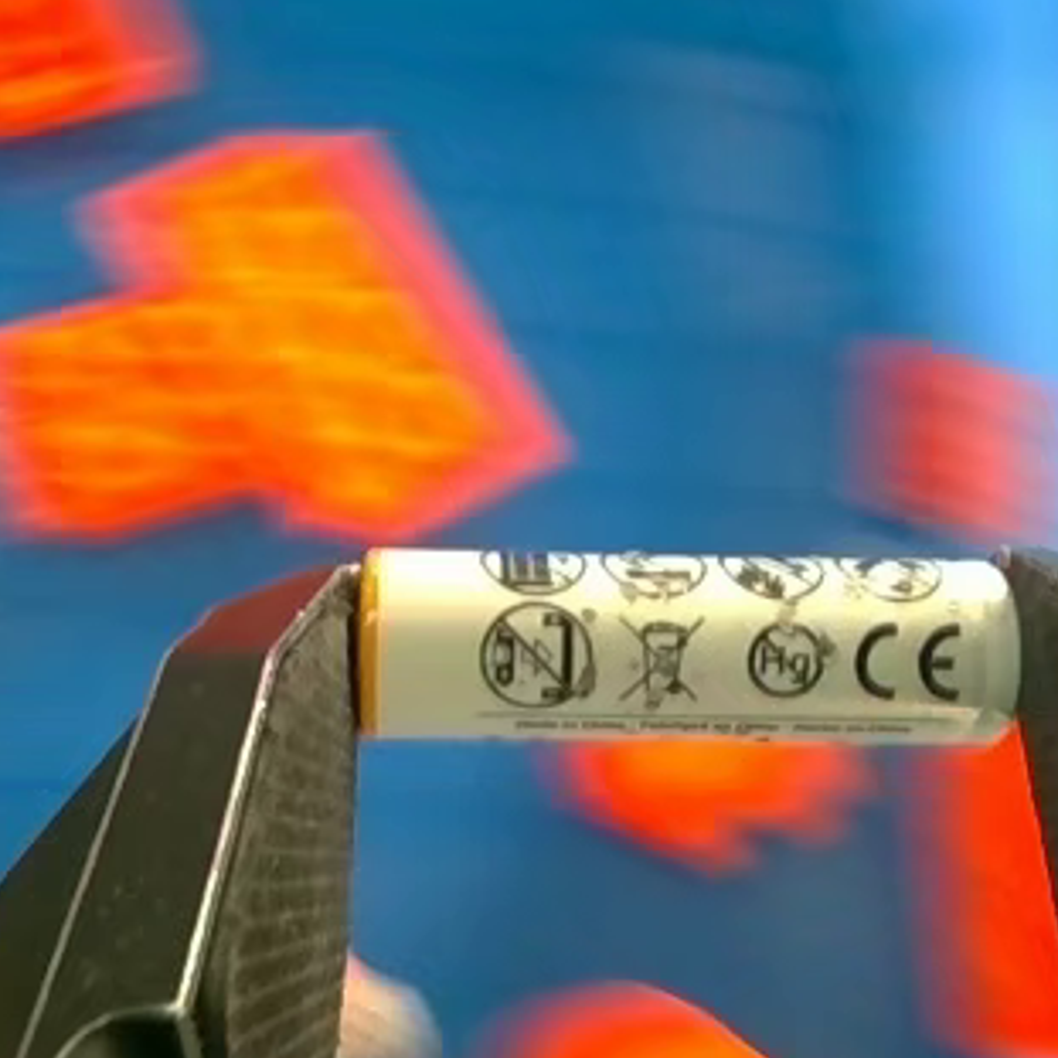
**Question:** Judging by the image, how wide do you think the battery is?
**Answer:** 0.013 meters.

**Question:** Before I go further, how long is the battery?
**Answer:** 0.048 meters.

**Question:** From where this photo was taken, how far away is the battery?
**Answer:** 0.095 meters.

